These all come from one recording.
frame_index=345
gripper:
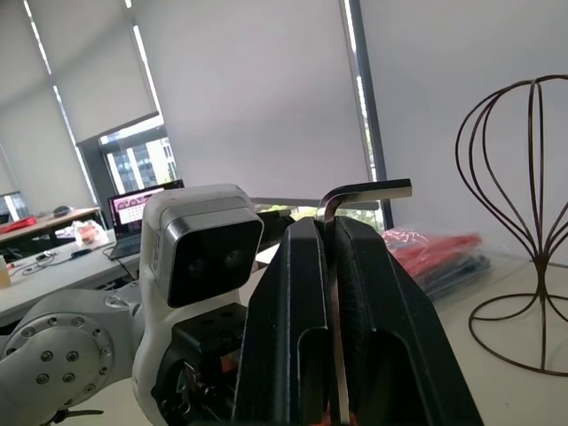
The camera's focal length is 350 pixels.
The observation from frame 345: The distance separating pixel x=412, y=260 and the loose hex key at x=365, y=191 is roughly 470 mm.
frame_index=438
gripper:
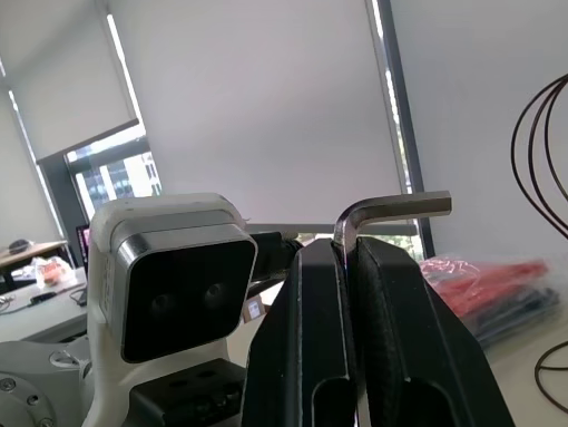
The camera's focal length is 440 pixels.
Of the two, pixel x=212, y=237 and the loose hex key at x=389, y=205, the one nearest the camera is the loose hex key at x=389, y=205.
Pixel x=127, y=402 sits 144 mm from the camera.
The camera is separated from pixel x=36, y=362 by 190 mm.
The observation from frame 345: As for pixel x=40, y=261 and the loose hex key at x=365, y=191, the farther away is pixel x=40, y=261.
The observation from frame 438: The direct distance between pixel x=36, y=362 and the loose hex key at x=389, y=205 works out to 173 mm.
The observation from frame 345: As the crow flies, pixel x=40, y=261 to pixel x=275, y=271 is 1491 mm.
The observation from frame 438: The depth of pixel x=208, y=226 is 137 mm.
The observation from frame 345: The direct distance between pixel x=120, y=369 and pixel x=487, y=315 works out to 449 mm.
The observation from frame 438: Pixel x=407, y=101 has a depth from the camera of 984 mm.
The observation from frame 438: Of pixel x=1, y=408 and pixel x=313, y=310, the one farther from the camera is pixel x=1, y=408.
